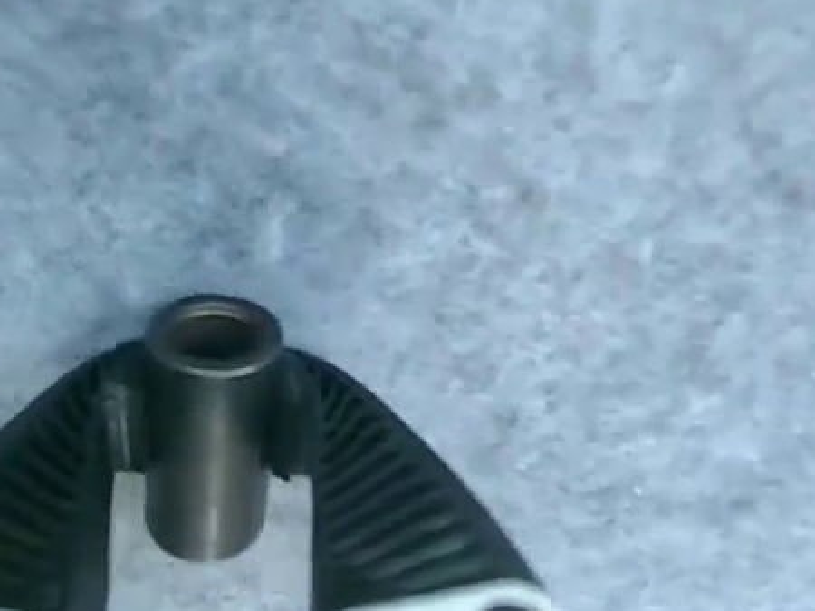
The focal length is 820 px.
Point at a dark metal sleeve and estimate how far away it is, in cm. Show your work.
Pixel: (203, 434)
Edge pixels: (202, 561), (217, 298)
Size in pixels = sqrt((217 - 202)^2 + (561 - 298)^2) = 263 px
Real size ≈ 3.8 cm
Distance from the camera = focal length * real size / size in pixels = 820 * 3.8 / 263 = 11.8 cm
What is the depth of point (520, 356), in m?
0.121
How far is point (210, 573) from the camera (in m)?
0.141
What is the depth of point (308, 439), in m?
0.106
